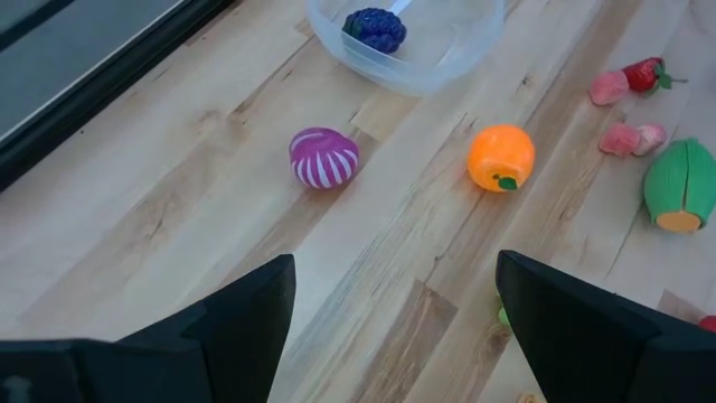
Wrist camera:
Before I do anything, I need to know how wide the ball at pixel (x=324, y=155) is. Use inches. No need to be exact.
2
